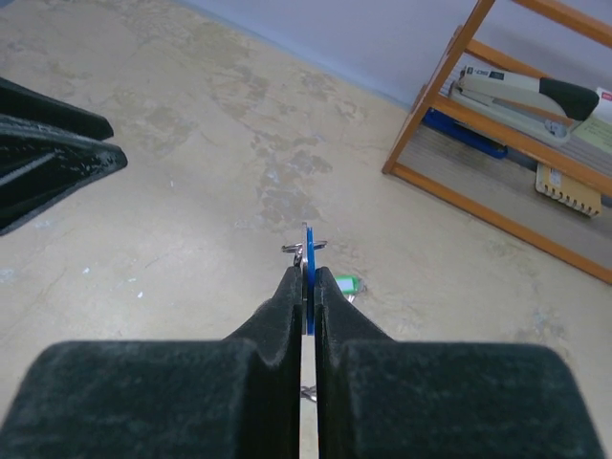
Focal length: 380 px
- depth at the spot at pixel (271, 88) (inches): 24.3
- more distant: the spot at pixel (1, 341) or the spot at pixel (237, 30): spot at pixel (237, 30)
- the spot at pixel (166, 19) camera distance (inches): 25.7
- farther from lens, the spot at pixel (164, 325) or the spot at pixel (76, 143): spot at pixel (164, 325)
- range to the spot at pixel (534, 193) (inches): 23.8
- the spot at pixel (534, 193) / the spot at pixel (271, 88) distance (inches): 18.2
